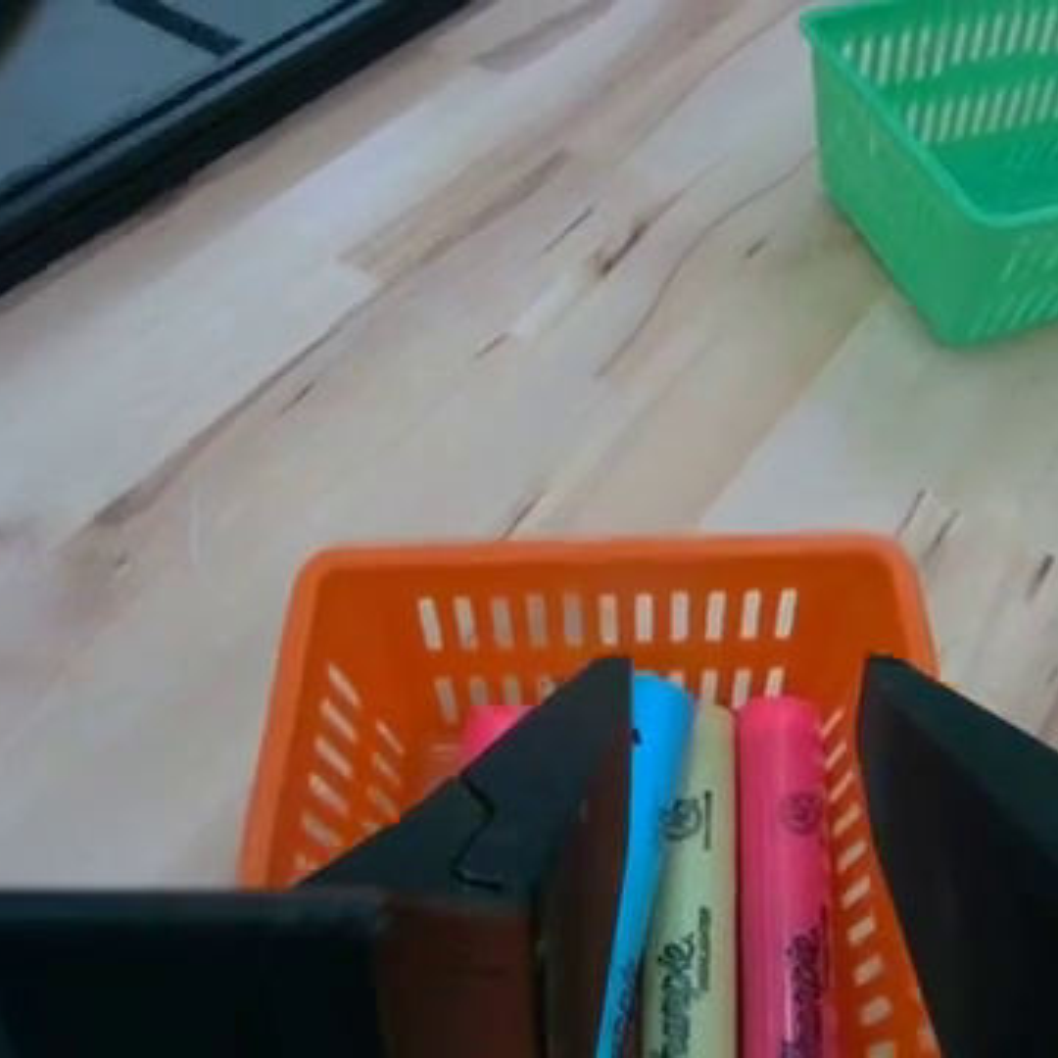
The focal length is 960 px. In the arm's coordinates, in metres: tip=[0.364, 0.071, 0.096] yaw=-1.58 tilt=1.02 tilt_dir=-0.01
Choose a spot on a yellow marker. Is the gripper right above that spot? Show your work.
Yellow marker: pixel (700, 985)
Where the gripper would land: (725, 923)
Error right in the image ~ -0.005 m
Error up in the image ~ -0.011 m
Image right, in the arm's axes = (cos(yaw), sin(yaw)) = (cos(-1.58), sin(-1.58)) = (-0.009, -1.000)
Image up, in the arm's axes = (-sin(yaw), cos(yaw)) = (1.000, -0.009)
Move = error right * image right + error up * image up = -0.005 * (-0.009, -1.000) + (-0.011) * (1.000, -0.009) = (-0.011, 0.005) m
New position = tip + move = (0.364, 0.071) + (-0.011, 0.005) = (0.353, 0.076) m
Length of the move = sqrt((-0.011)**2 + 0.005**2) = 0.012 m
Lined up (within 0.02 m)? 0.012 < 0.02, so yes
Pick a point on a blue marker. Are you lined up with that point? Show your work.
Blue marker: pixel (662, 703)
Where the gripper would land: (725, 923)
Error right in the image ~ -0.011 m
Error up in the image ~ 0.035 m
Image right, in the arm's axes = (cos(yaw), sin(yaw)) = (cos(-1.58), sin(-1.58)) = (-0.009, -1.000)
Image up, in the arm's axes = (-sin(yaw), cos(yaw)) = (1.000, -0.009)
Move = error right * image right + error up * image up = -0.011 * (-0.009, -1.000) + 0.035 * (1.000, -0.009) = (0.035, 0.011) m
New position = tip + move = (0.364, 0.071) + (0.035, 0.011) = (0.399, 0.082) m
Length of the move = sqrt(0.035**2 + 0.011**2) = 0.037 m
Lined up (within 0.02 m)? 0.037 >= 0.02, so no
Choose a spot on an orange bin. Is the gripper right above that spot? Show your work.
Orange bin: pixel (433, 630)
Where the gripper would land: (725, 923)
Error right in the image ~ -0.055 m
Error up in the image ~ 0.048 m
Image right, in the arm's axes = (cos(yaw), sin(yaw)) = (cos(-1.58), sin(-1.58)) = (-0.009, -1.000)
Image up, in the arm's axes = (-sin(yaw), cos(yaw)) = (1.000, -0.009)
Move = error right * image right + error up * image up = -0.055 * (-0.009, -1.000) + 0.048 * (1.000, -0.009) = (0.048, 0.055) m
New position = tip + move = (0.364, 0.071) + (0.048, 0.055) = (0.412, 0.126) m
Length of the move = sqrt(0.048**2 + 0.055**2) = 0.073 m
Lined up (within 0.02 m)? 0.073 >= 0.02, so no
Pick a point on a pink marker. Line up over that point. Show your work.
Pink marker: pixel (780, 733)
Where the gripper would land: (725, 923)
Error right in the image ~ 0.013 m
Error up in the image ~ 0.036 m
Image right, in the arm's axes = (cos(yaw), sin(yaw)) = (cos(-1.58), sin(-1.58)) = (-0.009, -1.000)
Image up, in the arm's axes = (-sin(yaw), cos(yaw)) = (1.000, -0.009)
Move = error right * image right + error up * image up = 0.013 * (-0.009, -1.000) + 0.036 * (1.000, -0.009) = (0.036, -0.013) m
New position = tip + move = (0.364, 0.071) + (0.036, -0.013) = (0.400, 0.058) m
Length of the move = sqrt(0.036**2 + (-0.013)**2) = 0.038 m
Already lined up (within 0.02 m)? 0.038 >= 0.02, so no
